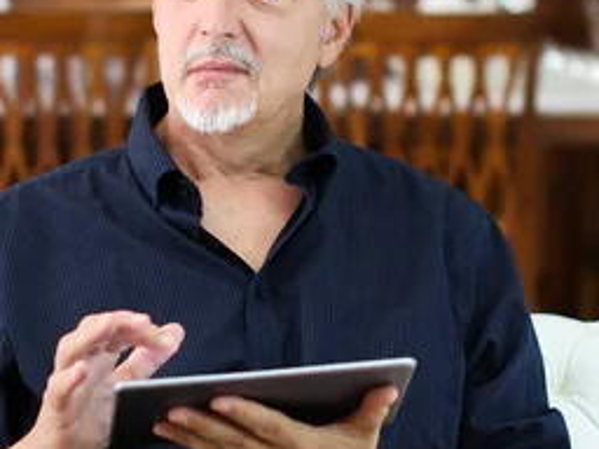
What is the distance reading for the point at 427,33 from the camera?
3.37 m

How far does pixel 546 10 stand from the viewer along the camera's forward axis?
590cm

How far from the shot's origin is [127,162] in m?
1.76

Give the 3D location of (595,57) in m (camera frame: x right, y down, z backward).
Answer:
(0.70, -0.40, -4.85)

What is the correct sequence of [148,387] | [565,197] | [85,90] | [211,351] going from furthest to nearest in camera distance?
[565,197]
[85,90]
[211,351]
[148,387]

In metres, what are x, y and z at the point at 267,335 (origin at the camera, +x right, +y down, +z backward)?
(-0.03, 0.09, -1.65)

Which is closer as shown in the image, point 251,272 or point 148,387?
point 148,387

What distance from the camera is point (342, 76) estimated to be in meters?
3.43

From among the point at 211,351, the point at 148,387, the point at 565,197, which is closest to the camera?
the point at 148,387

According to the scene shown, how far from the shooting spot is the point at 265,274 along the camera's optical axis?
5.47 ft

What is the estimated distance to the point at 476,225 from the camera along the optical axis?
5.77 feet

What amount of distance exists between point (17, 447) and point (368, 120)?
6.57 ft

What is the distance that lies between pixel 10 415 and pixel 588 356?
581 millimetres

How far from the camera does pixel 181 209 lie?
171cm

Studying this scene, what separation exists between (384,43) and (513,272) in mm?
1674

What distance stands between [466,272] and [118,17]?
1.71 metres

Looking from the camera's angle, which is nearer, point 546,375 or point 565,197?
point 546,375

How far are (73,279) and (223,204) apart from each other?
6.9 inches

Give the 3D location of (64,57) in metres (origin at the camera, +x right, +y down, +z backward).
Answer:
(-0.39, -0.28, -3.38)

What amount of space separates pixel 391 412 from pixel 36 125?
1954mm

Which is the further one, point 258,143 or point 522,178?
point 522,178

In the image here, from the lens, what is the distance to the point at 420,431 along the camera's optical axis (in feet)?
5.45

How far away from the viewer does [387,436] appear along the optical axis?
65.1 inches
